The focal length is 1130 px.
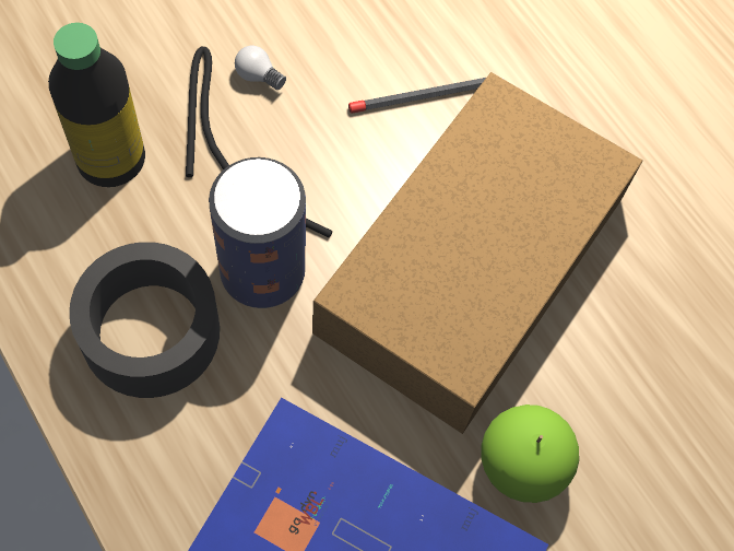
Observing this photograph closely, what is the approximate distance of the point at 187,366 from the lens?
2.634 feet

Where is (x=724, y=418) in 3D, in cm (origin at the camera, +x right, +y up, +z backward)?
(26.4, -10.5, -84.7)

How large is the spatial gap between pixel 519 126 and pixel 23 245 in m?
0.39

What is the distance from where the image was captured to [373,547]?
0.77 m

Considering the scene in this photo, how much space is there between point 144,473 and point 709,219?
484mm

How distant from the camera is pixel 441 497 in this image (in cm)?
78.4

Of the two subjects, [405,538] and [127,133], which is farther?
[127,133]

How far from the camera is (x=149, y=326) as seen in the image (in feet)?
2.80

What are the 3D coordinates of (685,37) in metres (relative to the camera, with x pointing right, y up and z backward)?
(0.274, 0.205, -0.987)

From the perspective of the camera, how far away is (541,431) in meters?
0.77

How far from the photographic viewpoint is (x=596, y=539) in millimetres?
805

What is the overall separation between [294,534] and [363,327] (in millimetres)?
149

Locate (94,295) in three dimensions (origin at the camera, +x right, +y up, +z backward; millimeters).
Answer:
(-197, -15, -814)

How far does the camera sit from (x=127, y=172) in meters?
0.89

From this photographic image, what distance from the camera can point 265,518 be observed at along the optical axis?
0.77 meters

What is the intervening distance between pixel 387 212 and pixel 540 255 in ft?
0.38

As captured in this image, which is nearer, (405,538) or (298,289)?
(405,538)

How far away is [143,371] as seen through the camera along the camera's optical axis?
78.7 centimetres

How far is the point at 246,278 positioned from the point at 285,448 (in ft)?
0.41

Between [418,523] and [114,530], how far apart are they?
21.3 centimetres

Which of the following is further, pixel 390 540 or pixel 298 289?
pixel 298 289
